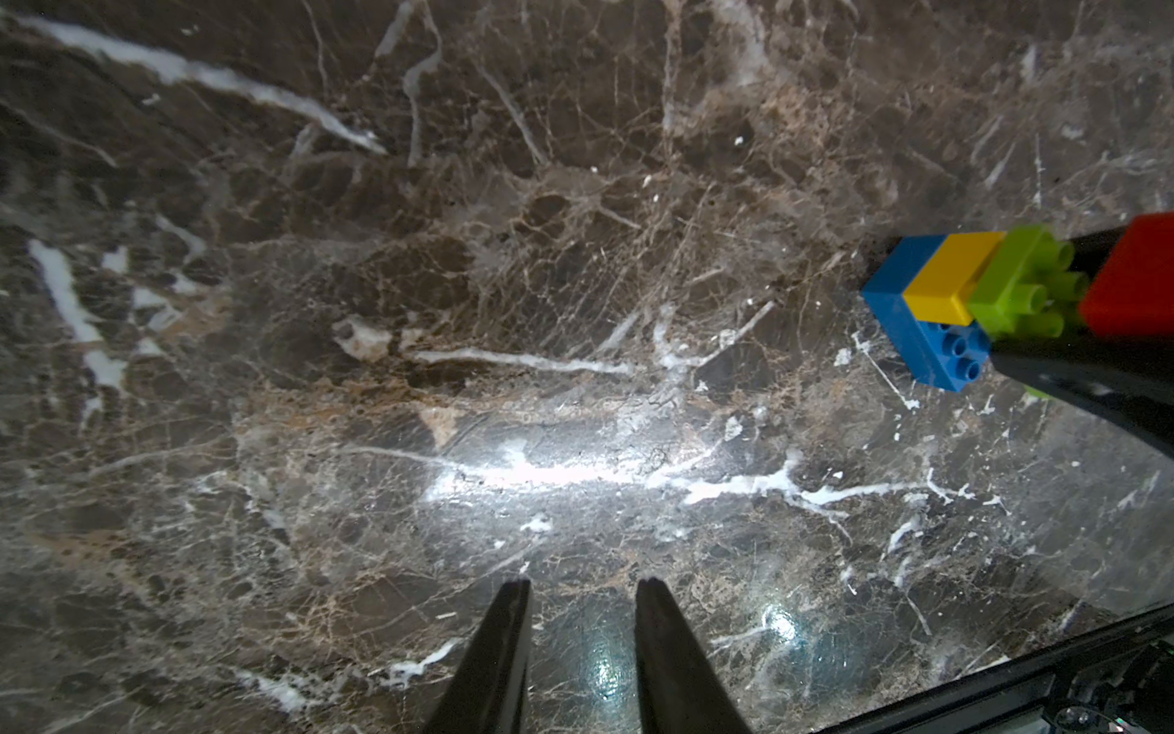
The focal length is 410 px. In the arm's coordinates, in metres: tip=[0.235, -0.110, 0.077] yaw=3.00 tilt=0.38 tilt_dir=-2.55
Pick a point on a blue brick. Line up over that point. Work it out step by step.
Blue brick: pixel (943, 353)
Going straight down, the gripper lands at: (531, 466)
Offset right in the image ~ 0.178 m
Offset up in the image ~ 0.035 m
Image right, in the arm's axes = (cos(yaw), sin(yaw)) = (cos(3.00), sin(3.00)) = (-0.990, 0.141)
Image up, in the arm's axes = (-sin(yaw), cos(yaw)) = (-0.141, -0.990)
Move = offset right * image right + offset up * image up = 0.178 * (-0.990, 0.141) + 0.035 * (-0.141, -0.990) = (-0.181, -0.010) m
Target = tip + move = (0.235, -0.110) + (-0.181, -0.010) = (0.054, -0.120) m
Distance to move = sqrt((-0.181)**2 + (-0.010)**2) = 0.181 m
Lined up to begin with (within 0.02 m)? 0.181 >= 0.02, so no
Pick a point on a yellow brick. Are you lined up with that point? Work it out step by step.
Yellow brick: pixel (939, 292)
Going straight down, the gripper lands at: (531, 466)
Offset right in the image ~ 0.154 m
Offset up in the image ~ 0.061 m
Image right, in the arm's axes = (cos(yaw), sin(yaw)) = (cos(3.00), sin(3.00)) = (-0.990, 0.141)
Image up, in the arm's axes = (-sin(yaw), cos(yaw)) = (-0.141, -0.990)
Move = offset right * image right + offset up * image up = 0.154 * (-0.990, 0.141) + 0.061 * (-0.141, -0.990) = (-0.161, -0.039) m
Target = tip + move = (0.235, -0.110) + (-0.161, -0.039) = (0.074, -0.149) m
Distance to move = sqrt((-0.161)**2 + (-0.039)**2) = 0.166 m
Lined up (within 0.02 m)? 0.166 >= 0.02, so no
